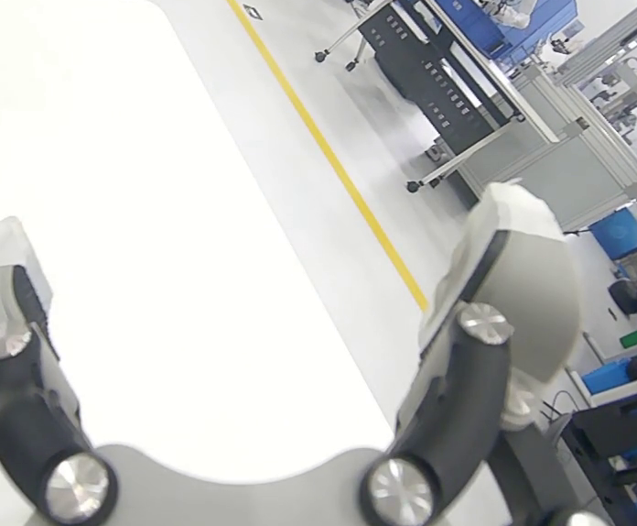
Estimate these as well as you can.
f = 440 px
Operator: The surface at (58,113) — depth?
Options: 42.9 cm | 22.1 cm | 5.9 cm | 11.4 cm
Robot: 42.9 cm
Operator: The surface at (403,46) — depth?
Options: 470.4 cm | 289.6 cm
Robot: 289.6 cm
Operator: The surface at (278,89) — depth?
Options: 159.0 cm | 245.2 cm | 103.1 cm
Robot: 245.2 cm
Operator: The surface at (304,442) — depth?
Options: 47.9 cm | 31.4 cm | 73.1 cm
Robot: 47.9 cm
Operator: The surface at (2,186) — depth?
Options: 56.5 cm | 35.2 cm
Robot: 35.2 cm
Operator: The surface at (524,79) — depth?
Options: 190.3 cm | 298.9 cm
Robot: 298.9 cm
